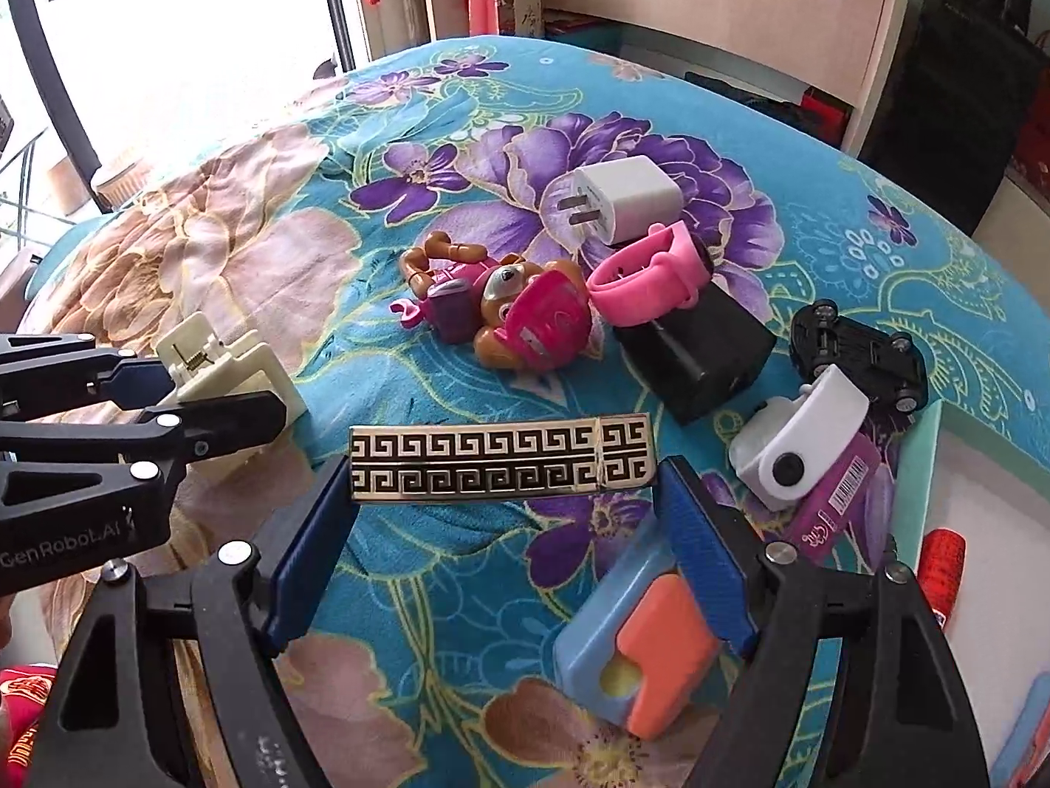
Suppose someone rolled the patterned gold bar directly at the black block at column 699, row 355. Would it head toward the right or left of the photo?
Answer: right
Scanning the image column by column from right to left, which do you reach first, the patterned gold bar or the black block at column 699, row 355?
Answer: the black block
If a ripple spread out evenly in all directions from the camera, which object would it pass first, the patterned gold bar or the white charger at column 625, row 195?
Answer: the patterned gold bar
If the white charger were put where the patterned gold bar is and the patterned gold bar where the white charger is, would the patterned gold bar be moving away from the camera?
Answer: yes
